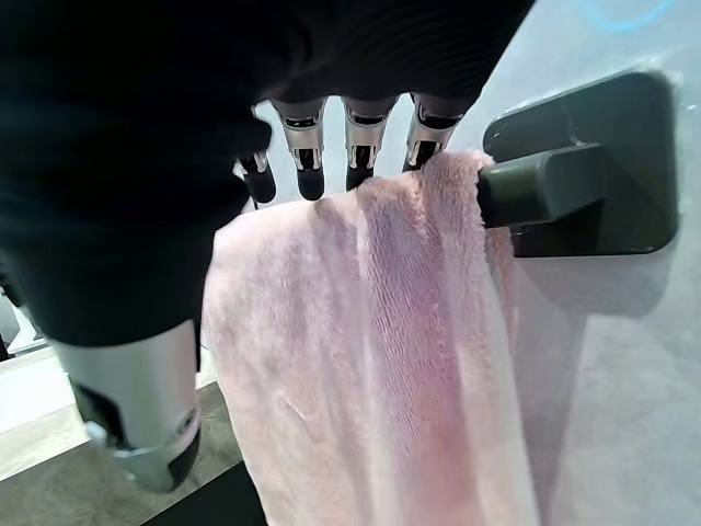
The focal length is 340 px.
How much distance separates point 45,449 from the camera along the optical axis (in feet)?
1.345

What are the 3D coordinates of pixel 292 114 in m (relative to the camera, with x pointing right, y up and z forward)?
(-0.014, 0.057, 0.119)

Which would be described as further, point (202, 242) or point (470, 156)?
point (470, 156)

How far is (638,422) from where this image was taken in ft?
0.584

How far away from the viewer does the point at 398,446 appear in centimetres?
16.9

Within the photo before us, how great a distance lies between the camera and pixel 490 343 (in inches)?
5.73

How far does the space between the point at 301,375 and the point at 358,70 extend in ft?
0.563

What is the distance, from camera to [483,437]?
154 millimetres

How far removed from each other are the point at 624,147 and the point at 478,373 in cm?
11.7

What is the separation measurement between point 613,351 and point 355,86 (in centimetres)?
18.9

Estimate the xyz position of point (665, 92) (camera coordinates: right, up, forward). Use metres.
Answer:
(0.135, 0.077, 0.139)

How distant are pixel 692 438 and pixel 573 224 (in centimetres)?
11.5

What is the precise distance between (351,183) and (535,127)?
10.1 centimetres

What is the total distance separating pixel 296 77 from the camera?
0.069 metres

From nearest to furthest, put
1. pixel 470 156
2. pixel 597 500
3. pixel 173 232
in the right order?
pixel 173 232, pixel 470 156, pixel 597 500

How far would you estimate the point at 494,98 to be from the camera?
0.196 meters

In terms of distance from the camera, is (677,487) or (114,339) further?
(677,487)

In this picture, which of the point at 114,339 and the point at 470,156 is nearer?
the point at 114,339

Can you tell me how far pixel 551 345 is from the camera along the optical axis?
0.670ft

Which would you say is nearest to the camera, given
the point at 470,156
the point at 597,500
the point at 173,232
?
the point at 173,232

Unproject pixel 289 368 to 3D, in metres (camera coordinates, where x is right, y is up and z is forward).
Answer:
(-0.027, -0.054, 0.212)

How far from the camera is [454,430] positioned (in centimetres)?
15.8

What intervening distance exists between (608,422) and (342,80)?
0.222 meters
